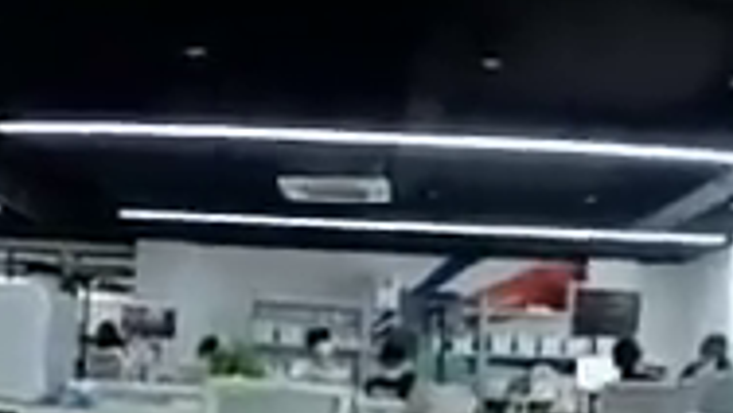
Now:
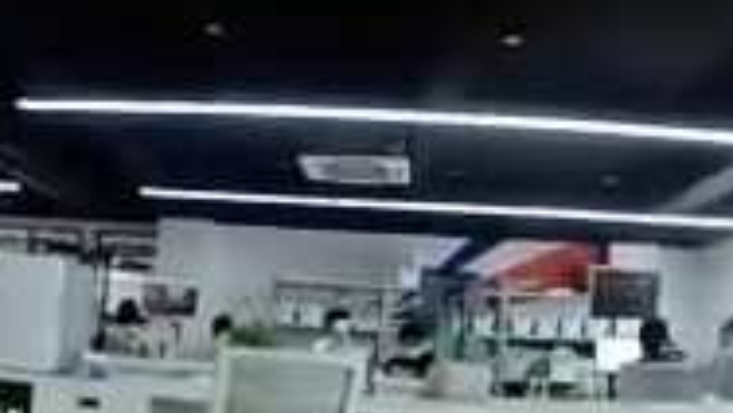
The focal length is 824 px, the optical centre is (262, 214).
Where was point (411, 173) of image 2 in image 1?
[390, 193]
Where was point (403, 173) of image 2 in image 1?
[382, 193]
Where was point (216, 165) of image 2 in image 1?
[196, 187]
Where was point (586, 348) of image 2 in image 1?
[566, 366]
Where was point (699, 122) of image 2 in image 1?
[679, 141]
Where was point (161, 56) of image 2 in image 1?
[142, 78]
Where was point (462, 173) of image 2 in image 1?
[440, 193]
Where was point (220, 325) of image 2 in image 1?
[203, 349]
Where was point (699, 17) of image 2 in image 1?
[680, 39]
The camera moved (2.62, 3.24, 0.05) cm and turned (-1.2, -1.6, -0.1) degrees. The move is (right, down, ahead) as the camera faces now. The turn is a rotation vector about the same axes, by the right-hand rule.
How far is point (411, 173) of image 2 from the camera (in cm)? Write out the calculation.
In image 1: (390, 193)
Lens distortion: small
With the camera's turn undone = (390, 193) rotated by (1.2, 1.6, 0.1) degrees = (414, 176)
Disparity in x = 414 - 411 = 3 px, too small to triangulate
Depth ≈ 548.9 cm
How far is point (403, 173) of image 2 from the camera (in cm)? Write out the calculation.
In image 1: (382, 193)
Lens distortion: small
With the camera's turn undone = (382, 193) rotated by (1.2, 1.6, 0.1) degrees = (406, 176)
Disparity in x = 406 - 403 = 3 px, too small to triangulate
Depth ≈ 529.7 cm
